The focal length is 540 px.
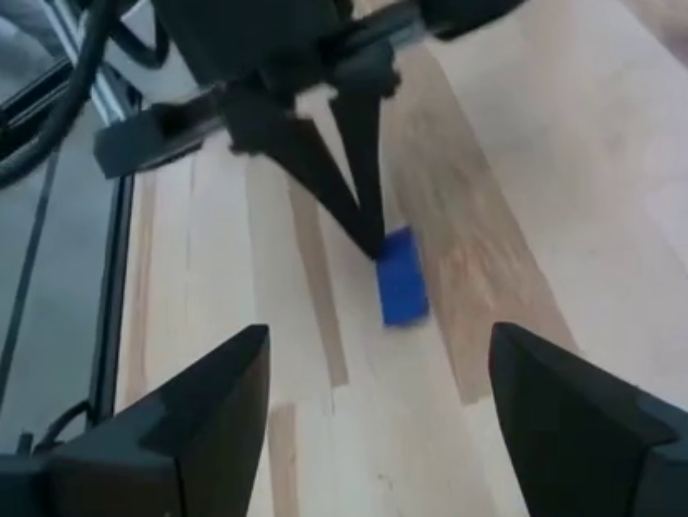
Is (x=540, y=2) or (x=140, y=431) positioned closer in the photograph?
(x=140, y=431)

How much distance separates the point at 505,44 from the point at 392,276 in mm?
146

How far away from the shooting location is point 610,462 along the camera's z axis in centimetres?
6.7

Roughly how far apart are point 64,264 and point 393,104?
2.111 metres

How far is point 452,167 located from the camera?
0.268m

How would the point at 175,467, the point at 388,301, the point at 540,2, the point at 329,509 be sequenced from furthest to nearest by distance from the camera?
1. the point at 540,2
2. the point at 388,301
3. the point at 329,509
4. the point at 175,467

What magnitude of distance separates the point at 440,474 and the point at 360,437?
1.44 inches

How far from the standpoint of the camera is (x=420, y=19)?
20.9 centimetres

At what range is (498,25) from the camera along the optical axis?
0.301m

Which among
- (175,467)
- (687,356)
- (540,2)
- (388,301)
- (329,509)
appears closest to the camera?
(175,467)

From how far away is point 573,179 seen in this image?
9.21 inches

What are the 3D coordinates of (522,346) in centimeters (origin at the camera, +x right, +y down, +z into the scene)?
(3.0, 1.5, 9.2)

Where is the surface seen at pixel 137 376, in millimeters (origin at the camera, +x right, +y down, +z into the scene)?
(-118, 67, 302)

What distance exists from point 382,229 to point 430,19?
0.088 m

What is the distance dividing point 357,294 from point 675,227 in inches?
5.19

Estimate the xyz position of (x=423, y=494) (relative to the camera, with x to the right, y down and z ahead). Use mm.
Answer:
(29, 87, 201)

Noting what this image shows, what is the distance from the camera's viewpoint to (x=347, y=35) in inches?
8.36

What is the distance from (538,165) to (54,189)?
2.712 meters

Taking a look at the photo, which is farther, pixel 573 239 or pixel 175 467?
pixel 573 239

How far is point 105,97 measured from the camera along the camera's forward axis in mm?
438

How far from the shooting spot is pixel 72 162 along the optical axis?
8.400 feet

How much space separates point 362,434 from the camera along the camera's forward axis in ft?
0.732

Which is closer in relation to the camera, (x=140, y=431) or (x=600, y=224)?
(x=140, y=431)
